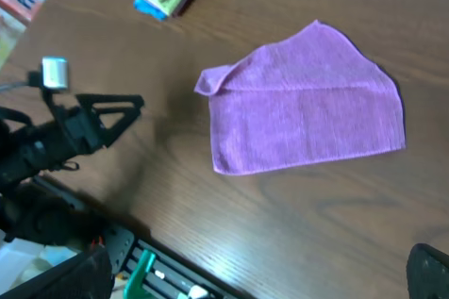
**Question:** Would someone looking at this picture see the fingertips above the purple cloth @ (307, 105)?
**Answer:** No.

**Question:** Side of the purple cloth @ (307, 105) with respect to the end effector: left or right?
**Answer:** Right.

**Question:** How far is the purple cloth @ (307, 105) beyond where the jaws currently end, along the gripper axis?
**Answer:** Approximately 0.408m.

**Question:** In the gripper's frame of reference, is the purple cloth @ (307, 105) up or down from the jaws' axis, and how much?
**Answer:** 0.058m down.

